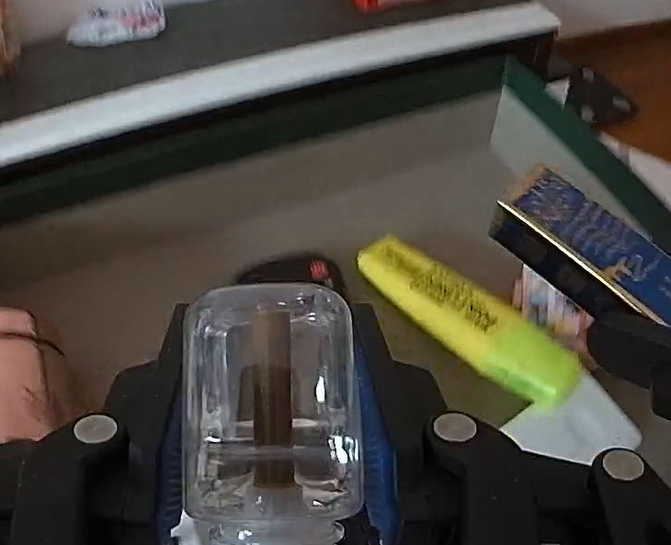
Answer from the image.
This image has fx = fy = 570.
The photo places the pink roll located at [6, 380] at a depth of 16.2 centimeters.
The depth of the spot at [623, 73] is 162.0 centimeters.
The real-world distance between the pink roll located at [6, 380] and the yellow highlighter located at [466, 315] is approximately 16.0 centimeters.
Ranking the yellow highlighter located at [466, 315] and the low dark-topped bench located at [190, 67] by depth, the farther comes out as the low dark-topped bench.
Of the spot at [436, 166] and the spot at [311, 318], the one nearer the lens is the spot at [311, 318].
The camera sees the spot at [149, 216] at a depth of 23.1 centimeters.
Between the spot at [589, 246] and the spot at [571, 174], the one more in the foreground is the spot at [589, 246].
